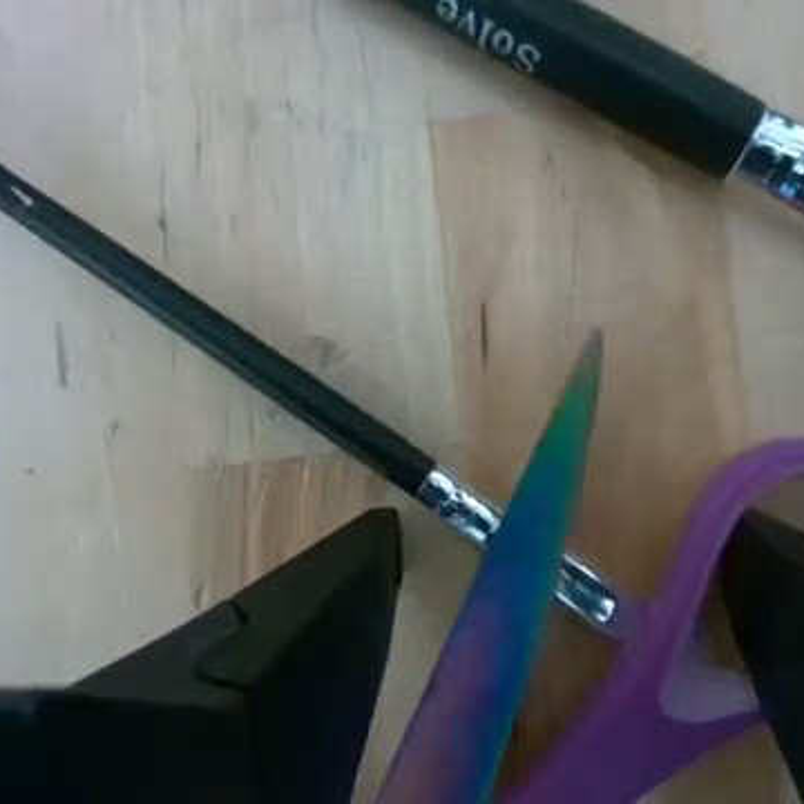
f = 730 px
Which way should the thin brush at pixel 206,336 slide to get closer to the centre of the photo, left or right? right
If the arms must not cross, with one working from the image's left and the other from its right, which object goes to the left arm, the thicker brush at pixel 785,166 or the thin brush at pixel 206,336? the thin brush
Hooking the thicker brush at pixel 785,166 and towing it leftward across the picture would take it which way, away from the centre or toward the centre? toward the centre
